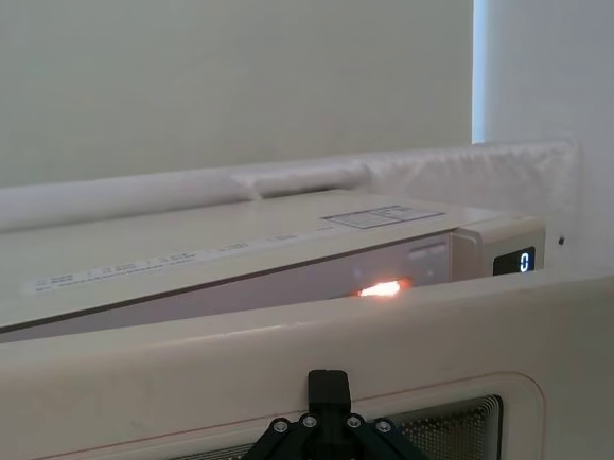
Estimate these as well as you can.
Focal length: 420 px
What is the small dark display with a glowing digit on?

The right end of the cream appliance

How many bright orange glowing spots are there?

There is one bright orange glowing spot.

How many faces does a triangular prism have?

Five faces

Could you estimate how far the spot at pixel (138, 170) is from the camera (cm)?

about 55.7 centimetres

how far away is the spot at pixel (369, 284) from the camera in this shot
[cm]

about 27.3 centimetres

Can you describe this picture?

A long cream-coloured appliance with a small lit display and an orange glow on its front sits behind a pale rim, with part of a black gripper at the bottom.

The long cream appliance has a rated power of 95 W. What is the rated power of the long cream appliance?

95 W

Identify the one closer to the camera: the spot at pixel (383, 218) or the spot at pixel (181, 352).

the spot at pixel (181, 352)

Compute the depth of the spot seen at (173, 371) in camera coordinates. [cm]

about 15.9 centimetres

